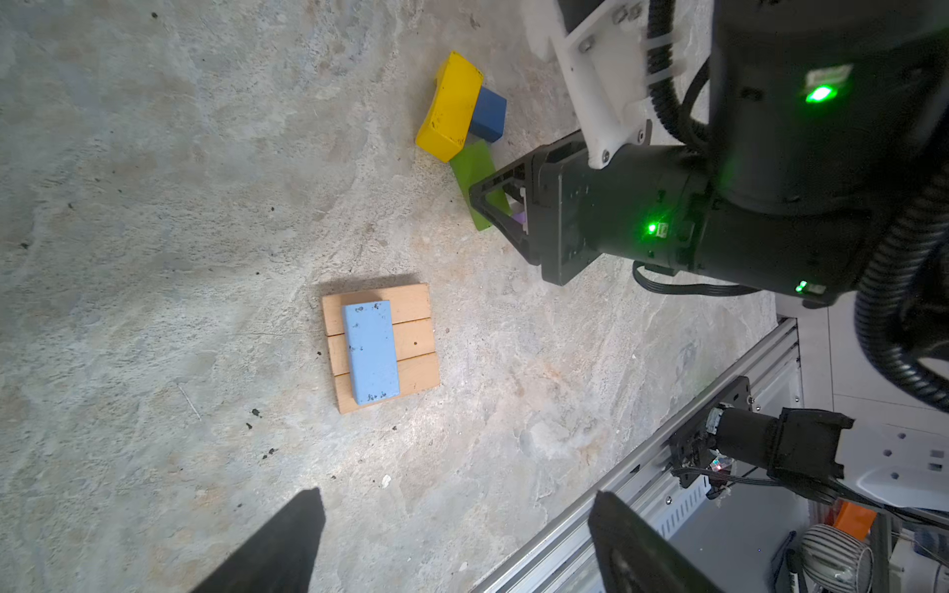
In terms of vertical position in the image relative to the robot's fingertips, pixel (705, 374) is further up.
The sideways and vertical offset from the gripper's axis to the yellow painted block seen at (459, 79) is 0.005m right and 0.124m up.
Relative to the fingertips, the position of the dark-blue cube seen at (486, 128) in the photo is higher.
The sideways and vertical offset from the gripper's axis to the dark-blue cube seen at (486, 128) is 0.027m right and 0.095m up.
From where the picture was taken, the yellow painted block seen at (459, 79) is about 0.237m away.
